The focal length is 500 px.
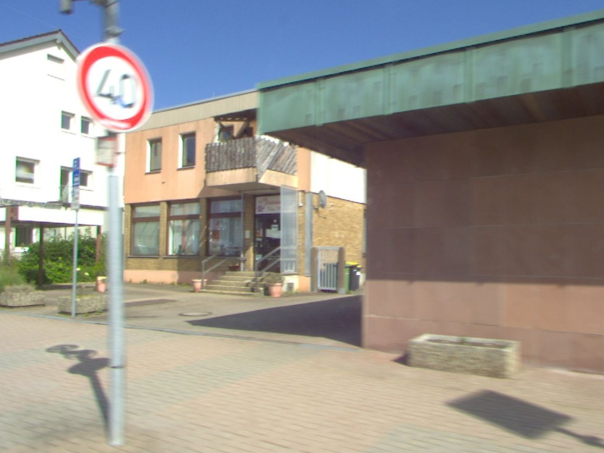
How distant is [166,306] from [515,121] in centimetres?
1032

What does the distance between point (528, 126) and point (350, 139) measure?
2.30m

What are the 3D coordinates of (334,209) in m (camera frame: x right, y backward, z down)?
(1.30, -19.65, -0.64)

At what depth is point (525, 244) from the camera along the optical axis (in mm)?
5953

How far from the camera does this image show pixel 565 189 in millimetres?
5735

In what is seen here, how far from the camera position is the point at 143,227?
2386 centimetres

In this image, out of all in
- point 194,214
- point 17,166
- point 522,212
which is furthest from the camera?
point 17,166

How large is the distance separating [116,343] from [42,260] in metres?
14.5

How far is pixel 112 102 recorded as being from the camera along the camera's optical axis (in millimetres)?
3712

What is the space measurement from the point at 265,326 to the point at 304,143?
13.1 ft

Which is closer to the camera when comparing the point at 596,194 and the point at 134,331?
the point at 596,194

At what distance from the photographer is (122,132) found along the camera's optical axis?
375cm

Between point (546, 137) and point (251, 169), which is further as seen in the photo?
point (251, 169)

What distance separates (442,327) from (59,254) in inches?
874

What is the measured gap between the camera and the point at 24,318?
1122 centimetres

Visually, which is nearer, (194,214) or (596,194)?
(596,194)

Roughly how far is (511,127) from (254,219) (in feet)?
47.6

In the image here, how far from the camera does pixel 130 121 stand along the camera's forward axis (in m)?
3.81

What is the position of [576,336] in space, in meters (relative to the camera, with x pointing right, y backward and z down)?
(3.19, -5.57, 1.23)

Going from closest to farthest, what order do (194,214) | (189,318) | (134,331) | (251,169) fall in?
(134,331), (189,318), (251,169), (194,214)

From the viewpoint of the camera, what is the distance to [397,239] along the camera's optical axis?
6.89 metres

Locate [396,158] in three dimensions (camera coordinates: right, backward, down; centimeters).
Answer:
(134, -697, -92)

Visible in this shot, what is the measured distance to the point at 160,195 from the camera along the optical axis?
2278 centimetres
